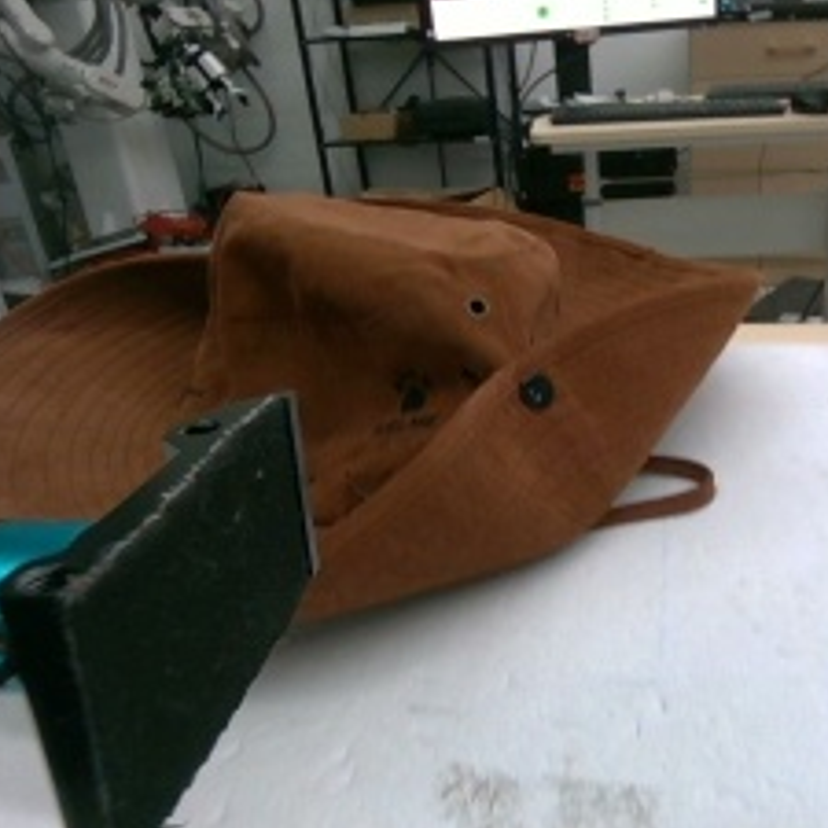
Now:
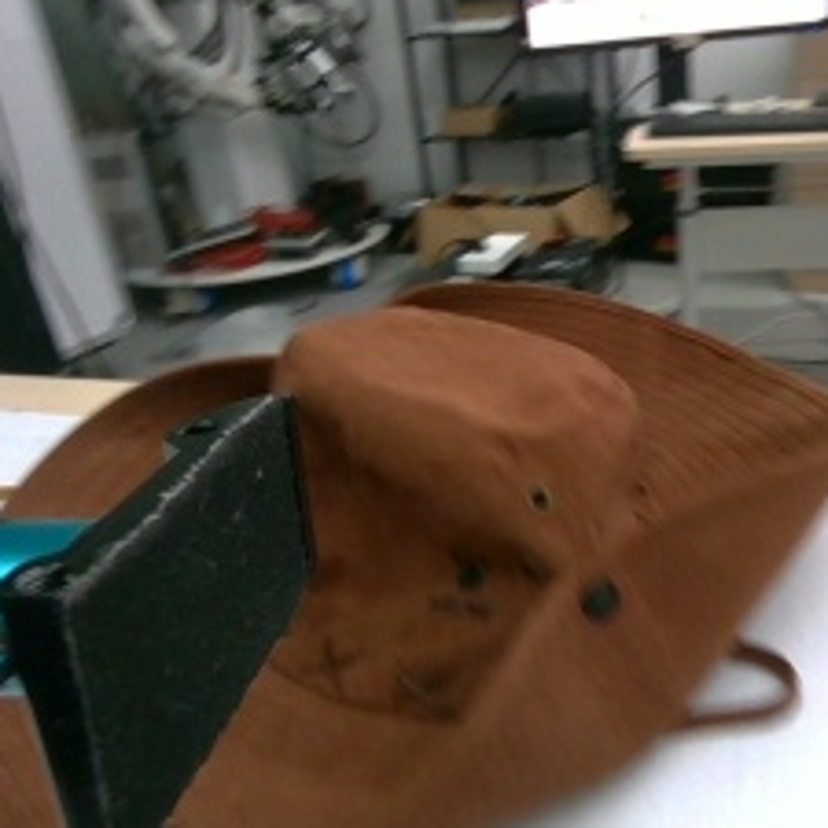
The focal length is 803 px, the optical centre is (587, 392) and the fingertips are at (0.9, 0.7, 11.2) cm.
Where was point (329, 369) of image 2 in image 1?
[272, 214]
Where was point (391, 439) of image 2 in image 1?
[337, 263]
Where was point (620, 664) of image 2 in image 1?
[555, 444]
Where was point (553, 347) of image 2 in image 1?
[479, 221]
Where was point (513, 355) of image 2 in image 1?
[443, 216]
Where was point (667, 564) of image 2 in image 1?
[595, 364]
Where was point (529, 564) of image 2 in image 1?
[469, 367]
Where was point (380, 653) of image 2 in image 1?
[331, 473]
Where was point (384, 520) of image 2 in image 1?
[330, 365]
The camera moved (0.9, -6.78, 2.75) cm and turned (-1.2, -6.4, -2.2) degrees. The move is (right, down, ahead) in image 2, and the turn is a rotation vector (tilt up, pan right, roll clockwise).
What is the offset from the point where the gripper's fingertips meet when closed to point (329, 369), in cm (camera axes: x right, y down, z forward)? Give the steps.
In image 1: (272, 214)
Lens distortion: small
With the camera's turn undone = (272, 214) rotated by (1.2, 6.4, 2.2) degrees = (377, 193)
Shift in y = 193 - 369 = -176 px
Pixels from centre = 193 - 392 = -199 px
Depth = (focal length · move down - pixels from centre · move ahead) / shift = (803 · (-6.78) - (-199) · 2.75) / (-176) = (-5444.34 - (-547.25)) / (-176) = -4897.09 / (-176) = 27.8 cm
Right of the camera = (x - centre x) · depth / focal length = (329 - 587) · 27.8 / 803 = -8.9 cm
Down from the camera = (y - centre y) · depth / focal length = (369 - 392) · 27.8 / 803 = -0.8 cm
Offset = (right, down, depth) - fingertips = (-8.9, -0.8, 27.8) - (0.9, 0.7, 11.2) = (-9.8, -1.5, 16.6) cm
Would closing now pinch that exact spot? no
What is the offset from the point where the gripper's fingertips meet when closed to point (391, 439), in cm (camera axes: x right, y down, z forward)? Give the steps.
In image 1: (337, 263)
Lens distortion: small
With the camera's turn undone = (337, 263) rotated by (1.2, 6.4, 2.2) degrees = (437, 242)
Shift in y = 242 - 439 = -197 px
Pixels from centre = 242 - 392 = -150 px
Depth = (focal length · move down - pixels from centre · move ahead) / shift = (803 · (-6.78) - (-150) · 2.75) / (-197) = (-5444.34 - (-412.5)) / (-197) = -5031.84 / (-197) = 25.5 cm
Right of the camera = (x - centre x) · depth / focal length = (391 - 587) · 25.5 / 803 = -6.2 cm
Down from the camera = (y - centre y) · depth / focal length = (439 - 392) · 25.5 / 803 = 1.5 cm
Offset = (right, down, depth) - fingertips = (-6.2, 1.5, 25.5) - (0.9, 0.7, 11.2) = (-7.1, 0.8, 14.3) cm
Would closing now pinch that exact spot? no
